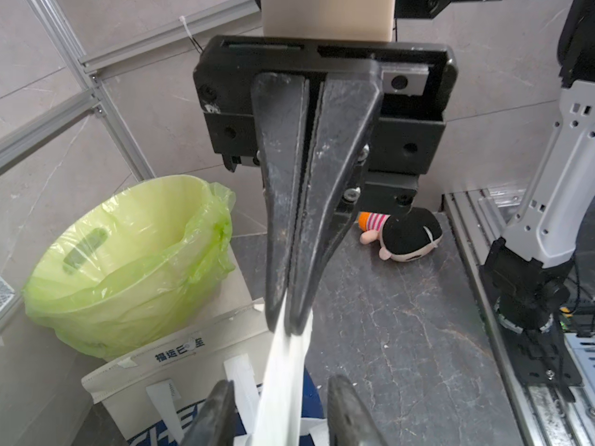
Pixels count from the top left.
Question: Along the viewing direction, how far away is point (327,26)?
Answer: roughly 126 mm

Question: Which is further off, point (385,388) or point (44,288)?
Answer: point (385,388)

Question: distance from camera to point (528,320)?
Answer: roughly 476 mm

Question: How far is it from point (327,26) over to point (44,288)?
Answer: roughly 467 mm

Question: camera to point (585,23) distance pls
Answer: roughly 303 mm

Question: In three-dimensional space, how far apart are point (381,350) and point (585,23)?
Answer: roughly 454 mm

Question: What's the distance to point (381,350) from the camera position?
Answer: roughly 535 mm

